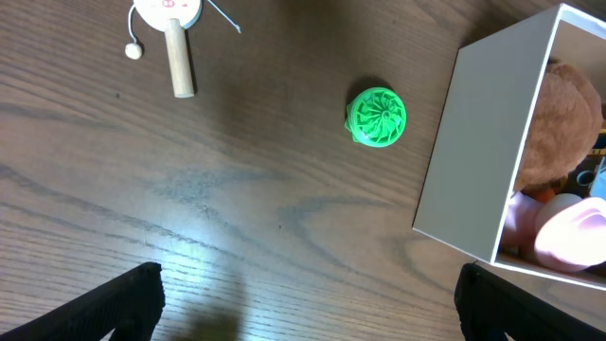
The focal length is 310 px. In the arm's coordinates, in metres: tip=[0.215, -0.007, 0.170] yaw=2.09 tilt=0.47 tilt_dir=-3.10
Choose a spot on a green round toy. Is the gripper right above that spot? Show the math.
Green round toy: at (375, 122)
Going straight down, the gripper lands at: (257, 200)
Error right in the picture: about 0.098 m
Error up in the picture: about 0.068 m
Picture right, in the arm's axes = (cos(yaw), sin(yaw)) = (cos(2.09), sin(2.09)) = (-0.496, 0.868)
Picture up, in the arm's axes = (-sin(yaw), cos(yaw)) = (-0.868, -0.496)
Move = error right * picture right + error up * picture up = 0.098 * (-0.496, 0.868) + 0.068 * (-0.868, -0.496) = (-0.108, 0.051) m
Goal = tip + move = (0.215, -0.007) + (-0.108, 0.051) = (0.107, 0.044) m
Distance to move = sqrt((-0.108)^2 + 0.051^2) = 0.119 m
Lined up (within 0.02 m)? 0.119 >= 0.02, so no
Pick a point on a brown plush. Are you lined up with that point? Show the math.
Brown plush: at (566, 118)
Going straight down, the gripper lands at: (257, 200)
Error right in the picture: about 0.228 m
Error up in the picture: about 0.070 m
Picture right, in the arm's axes = (cos(yaw), sin(yaw)) = (cos(2.09), sin(2.09)) = (-0.496, 0.868)
Picture up, in the arm's axes = (-sin(yaw), cos(yaw)) = (-0.868, -0.496)
Move = error right * picture right + error up * picture up = 0.228 * (-0.496, 0.868) + 0.070 * (-0.868, -0.496) = (-0.174, 0.163) m
Goal = tip + move = (0.215, -0.007) + (-0.174, 0.163) = (0.041, 0.156) m
Distance to move = sqrt((-0.174)^2 + 0.163^2) = 0.238 m
Lined up (within 0.02 m)? 0.238 >= 0.02, so no
